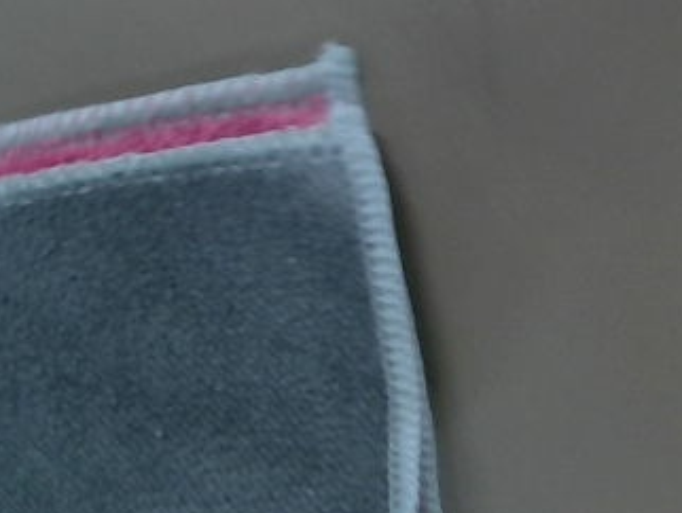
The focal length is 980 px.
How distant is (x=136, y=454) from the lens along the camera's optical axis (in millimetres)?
194

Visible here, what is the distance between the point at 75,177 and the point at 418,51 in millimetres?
69

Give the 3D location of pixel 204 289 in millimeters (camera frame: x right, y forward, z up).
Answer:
(-26, 188, -6)

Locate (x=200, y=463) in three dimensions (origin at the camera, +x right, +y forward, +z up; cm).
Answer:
(-2.8, 19.3, -4.1)

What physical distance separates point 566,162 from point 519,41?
23 mm

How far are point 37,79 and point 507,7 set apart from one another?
0.296 feet

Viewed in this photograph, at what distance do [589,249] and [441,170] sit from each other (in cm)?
3.0

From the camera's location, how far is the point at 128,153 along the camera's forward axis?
0.606 feet

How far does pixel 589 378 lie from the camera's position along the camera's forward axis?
0.186 meters

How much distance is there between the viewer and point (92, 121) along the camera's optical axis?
185 mm

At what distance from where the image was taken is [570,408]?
7.39 inches

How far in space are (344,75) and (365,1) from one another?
0.014 meters

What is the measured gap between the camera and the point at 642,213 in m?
0.179

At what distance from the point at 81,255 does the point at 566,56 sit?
9.8 cm

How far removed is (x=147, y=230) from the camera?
0.611 ft

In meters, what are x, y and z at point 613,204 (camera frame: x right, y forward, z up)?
(0.048, 0.179, 0.009)

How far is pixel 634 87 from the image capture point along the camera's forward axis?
0.175m

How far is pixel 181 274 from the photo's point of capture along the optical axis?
0.615 ft
